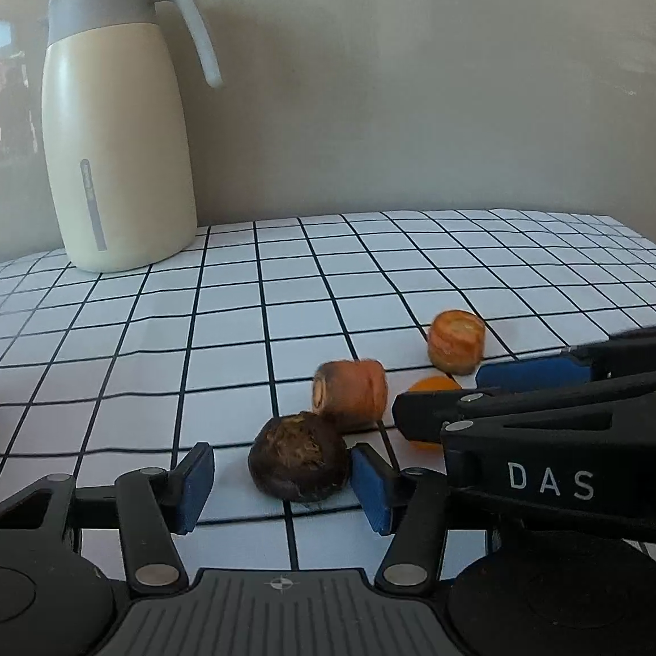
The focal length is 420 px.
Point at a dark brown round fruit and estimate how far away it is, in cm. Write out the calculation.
Position in the image: (299, 459)
Opposite edges: (249, 469), (347, 448)
Size in the image = sqrt((347 - 249)^2 + (469 - 448)^2) = 100 px
Actual size ≈ 3.7 cm
Depth = focal length * actual size / size in the image = 420 * 3.7 / 100 = 15.5 cm
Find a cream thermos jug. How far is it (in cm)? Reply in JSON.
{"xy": [113, 119], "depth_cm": 27.8}
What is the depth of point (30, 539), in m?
0.06
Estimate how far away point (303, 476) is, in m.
0.14
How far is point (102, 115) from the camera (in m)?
0.27
